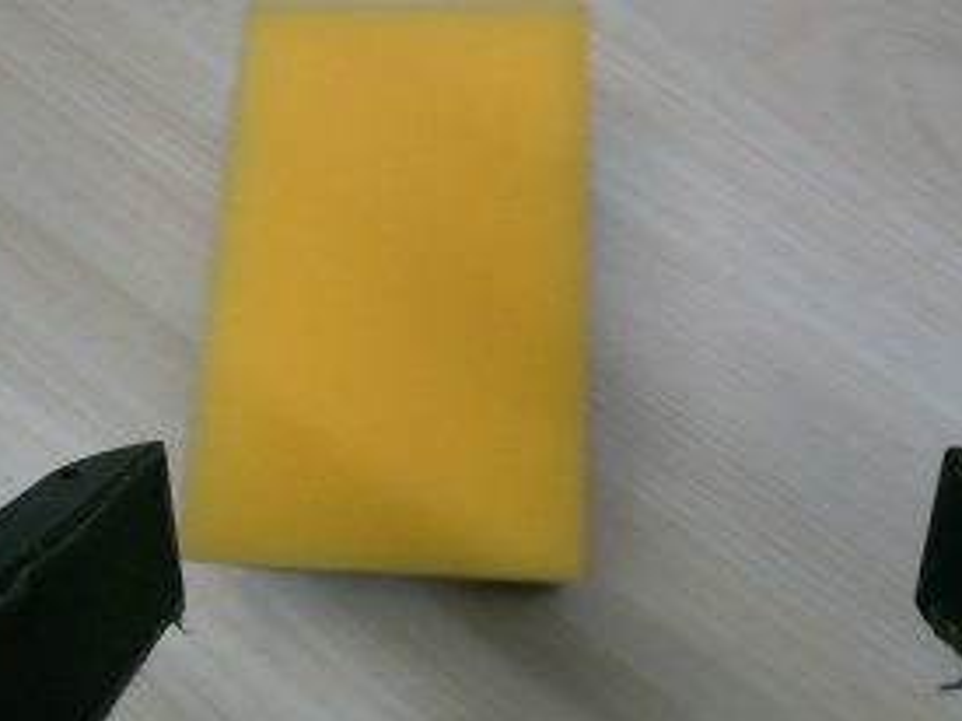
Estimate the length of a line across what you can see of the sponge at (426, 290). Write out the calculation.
Physical span ≈ 6.5 cm
Opposite edges: (210, 288), (581, 292)
Span in the image = sqrt((581 - 210)^2 + (292 - 288)^2) = 371 px
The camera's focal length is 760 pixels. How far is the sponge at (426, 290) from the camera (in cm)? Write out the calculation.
Distance from the camera = focal length * physical span / span in the image = 760 * 6.5 / 371 = 13.3 cm
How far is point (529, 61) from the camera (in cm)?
14.1
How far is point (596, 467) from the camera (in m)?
0.160
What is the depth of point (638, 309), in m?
0.168
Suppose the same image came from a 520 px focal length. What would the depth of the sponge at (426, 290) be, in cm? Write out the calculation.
Distance from the camera = focal length * physical span / span in the image = 520 * 6.5 / 371 = 9.1 cm
